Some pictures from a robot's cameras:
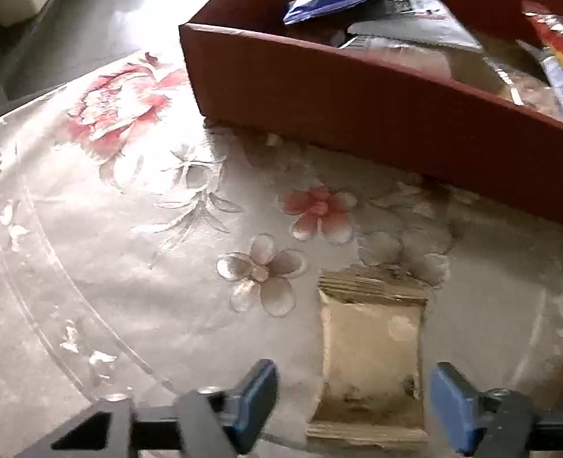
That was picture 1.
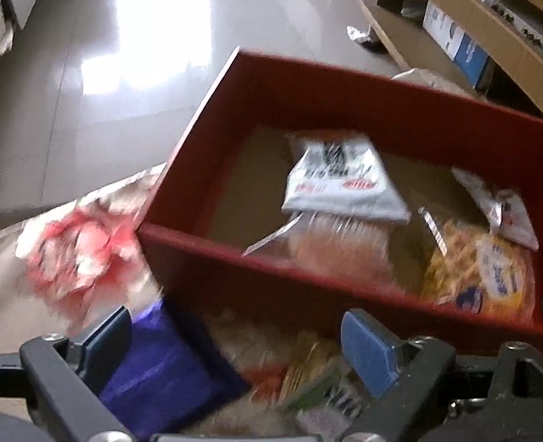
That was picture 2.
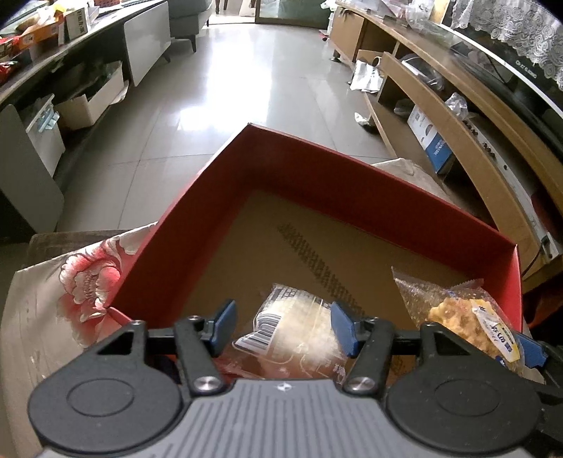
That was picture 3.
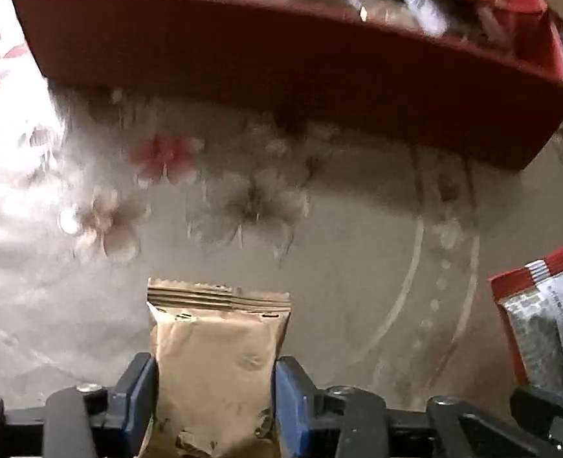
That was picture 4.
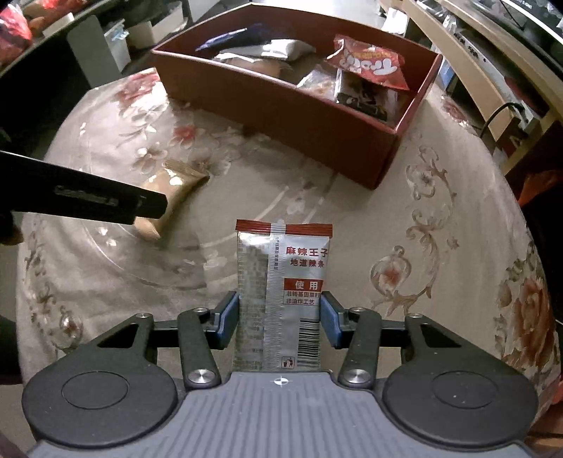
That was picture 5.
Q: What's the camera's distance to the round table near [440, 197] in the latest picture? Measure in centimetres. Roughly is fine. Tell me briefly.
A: Looks like 20 cm.
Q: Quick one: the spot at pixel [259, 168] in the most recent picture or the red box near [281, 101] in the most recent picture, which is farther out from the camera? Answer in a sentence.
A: My answer is the spot at pixel [259, 168] in the most recent picture.
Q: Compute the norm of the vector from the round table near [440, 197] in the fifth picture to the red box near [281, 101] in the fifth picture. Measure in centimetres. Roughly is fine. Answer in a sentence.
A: I get 16 cm.
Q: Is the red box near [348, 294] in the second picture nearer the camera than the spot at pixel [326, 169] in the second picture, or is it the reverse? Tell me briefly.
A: The red box near [348, 294] in the second picture.
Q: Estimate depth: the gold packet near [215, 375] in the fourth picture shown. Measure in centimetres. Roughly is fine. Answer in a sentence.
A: Its depth is about 14 cm.
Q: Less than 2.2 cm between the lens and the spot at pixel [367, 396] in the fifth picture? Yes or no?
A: no
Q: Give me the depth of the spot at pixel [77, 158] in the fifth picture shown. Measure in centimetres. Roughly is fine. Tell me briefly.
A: 24 cm.
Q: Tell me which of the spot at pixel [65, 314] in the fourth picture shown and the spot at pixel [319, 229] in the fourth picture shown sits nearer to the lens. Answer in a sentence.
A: It looks like the spot at pixel [65, 314] in the fourth picture shown is nearer.
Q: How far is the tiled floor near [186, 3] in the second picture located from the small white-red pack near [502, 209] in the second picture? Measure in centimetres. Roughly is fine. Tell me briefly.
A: Straight line: 111 cm.
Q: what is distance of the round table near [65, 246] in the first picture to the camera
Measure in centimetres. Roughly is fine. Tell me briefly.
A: Maybe 21 cm.
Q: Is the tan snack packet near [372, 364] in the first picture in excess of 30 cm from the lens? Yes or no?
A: no
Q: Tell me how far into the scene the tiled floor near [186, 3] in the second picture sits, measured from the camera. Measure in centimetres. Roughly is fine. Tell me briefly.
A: Roughly 111 cm from the viewpoint.
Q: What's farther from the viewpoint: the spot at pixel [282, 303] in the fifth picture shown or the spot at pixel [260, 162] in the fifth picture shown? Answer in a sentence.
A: The spot at pixel [260, 162] in the fifth picture shown is deeper.
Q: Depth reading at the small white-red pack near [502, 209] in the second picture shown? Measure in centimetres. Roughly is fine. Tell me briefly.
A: About 28 cm from the camera.
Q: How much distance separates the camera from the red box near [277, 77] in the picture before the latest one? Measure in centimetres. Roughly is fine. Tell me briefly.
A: Estimated at 22 cm.
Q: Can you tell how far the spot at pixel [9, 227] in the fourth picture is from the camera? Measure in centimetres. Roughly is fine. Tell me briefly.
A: Somewhere near 20 cm.
